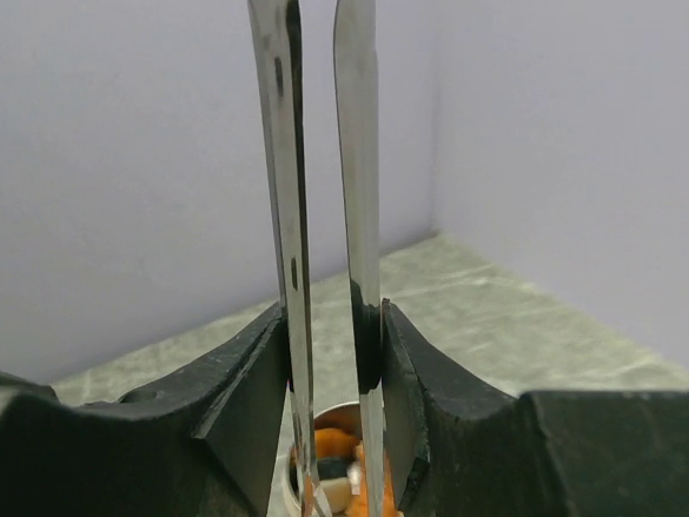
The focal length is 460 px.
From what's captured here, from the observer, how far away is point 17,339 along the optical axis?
51.6cm

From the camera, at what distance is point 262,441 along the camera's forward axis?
10.6cm

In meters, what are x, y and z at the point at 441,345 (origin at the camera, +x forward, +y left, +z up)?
(0.517, -0.108, -0.098)

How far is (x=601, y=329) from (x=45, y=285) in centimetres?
62.0

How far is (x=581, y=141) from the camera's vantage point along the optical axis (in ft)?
1.59

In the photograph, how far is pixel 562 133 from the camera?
1.648 feet

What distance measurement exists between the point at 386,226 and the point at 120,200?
1.237 feet

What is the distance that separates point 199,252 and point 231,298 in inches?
3.22

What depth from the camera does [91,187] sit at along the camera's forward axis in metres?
0.49

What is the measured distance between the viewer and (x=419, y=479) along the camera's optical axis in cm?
6.3

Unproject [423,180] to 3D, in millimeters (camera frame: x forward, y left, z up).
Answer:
(723, -123, 121)

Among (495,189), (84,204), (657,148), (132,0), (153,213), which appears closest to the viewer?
(657,148)

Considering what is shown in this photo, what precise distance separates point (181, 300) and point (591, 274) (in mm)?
497

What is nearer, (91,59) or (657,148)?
(657,148)

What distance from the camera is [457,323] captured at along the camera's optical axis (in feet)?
1.80

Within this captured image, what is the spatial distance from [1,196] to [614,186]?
0.62 meters

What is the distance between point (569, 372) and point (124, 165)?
1.691 ft

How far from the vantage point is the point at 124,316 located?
565mm

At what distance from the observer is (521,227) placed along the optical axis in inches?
23.55

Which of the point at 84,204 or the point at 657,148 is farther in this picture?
the point at 84,204

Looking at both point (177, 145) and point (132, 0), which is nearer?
point (132, 0)

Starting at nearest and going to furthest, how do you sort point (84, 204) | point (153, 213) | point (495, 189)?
point (84, 204), point (153, 213), point (495, 189)

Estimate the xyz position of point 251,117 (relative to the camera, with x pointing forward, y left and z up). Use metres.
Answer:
(0.549, 0.110, 0.167)
